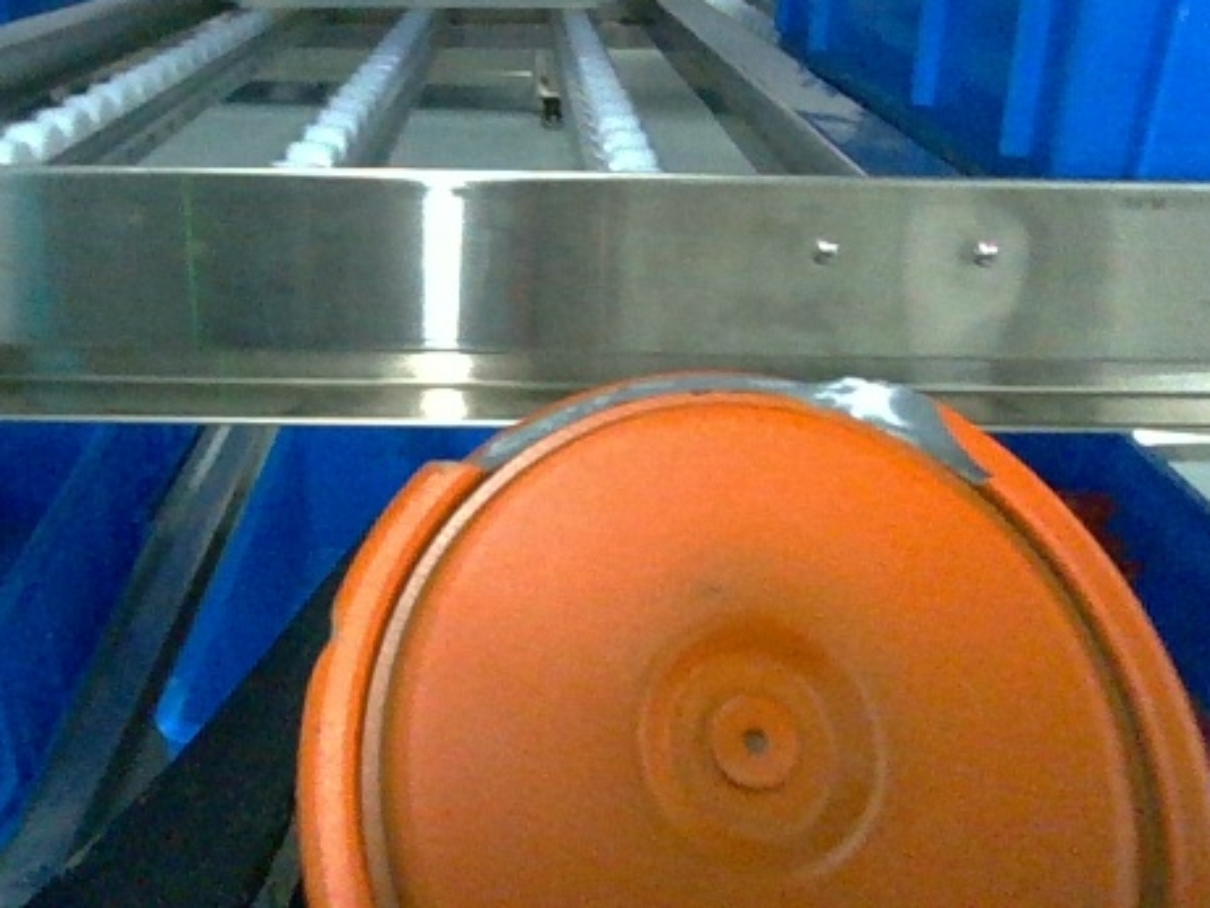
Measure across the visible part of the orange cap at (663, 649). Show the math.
Physical size: about 5.1 cm
Edge pixels: (326, 649), (1161, 649)
Apparent size = 1161 - 326 = 835 px
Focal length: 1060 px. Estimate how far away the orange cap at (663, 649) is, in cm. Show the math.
Distance = focal length * physical size / apparent size = 1060 * 5.1 / 835 = 6.5 cm
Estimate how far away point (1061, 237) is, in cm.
35.8
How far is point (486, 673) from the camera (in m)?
0.06
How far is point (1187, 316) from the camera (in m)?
0.37
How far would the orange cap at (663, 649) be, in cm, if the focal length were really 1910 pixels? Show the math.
Distance = focal length * physical size / apparent size = 1910 * 5.1 / 835 = 11.7 cm
